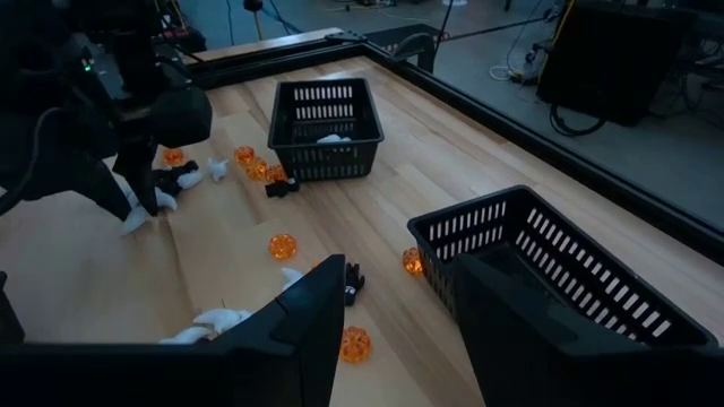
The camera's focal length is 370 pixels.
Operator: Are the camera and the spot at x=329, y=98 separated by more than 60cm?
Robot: no
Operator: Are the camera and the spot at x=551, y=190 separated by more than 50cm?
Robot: no
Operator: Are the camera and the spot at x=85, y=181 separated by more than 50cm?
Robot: no
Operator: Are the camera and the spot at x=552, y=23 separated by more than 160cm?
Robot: yes
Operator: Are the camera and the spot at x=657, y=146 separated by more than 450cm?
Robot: no
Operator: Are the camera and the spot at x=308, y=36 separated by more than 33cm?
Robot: yes
